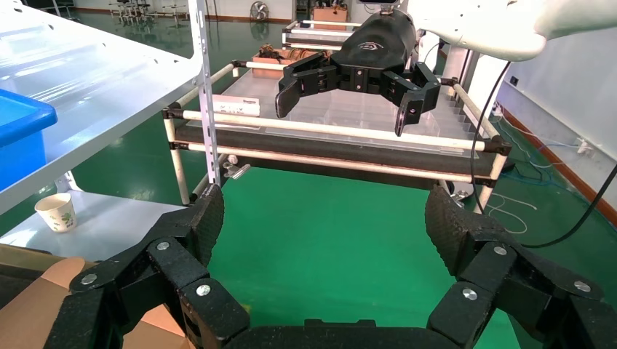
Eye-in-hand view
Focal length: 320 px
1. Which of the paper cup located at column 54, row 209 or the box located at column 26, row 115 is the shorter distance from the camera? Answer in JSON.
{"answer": "box"}
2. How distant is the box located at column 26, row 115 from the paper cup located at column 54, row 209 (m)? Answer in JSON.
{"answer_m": 0.597}
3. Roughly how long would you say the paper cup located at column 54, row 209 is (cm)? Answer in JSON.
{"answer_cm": 9.1}
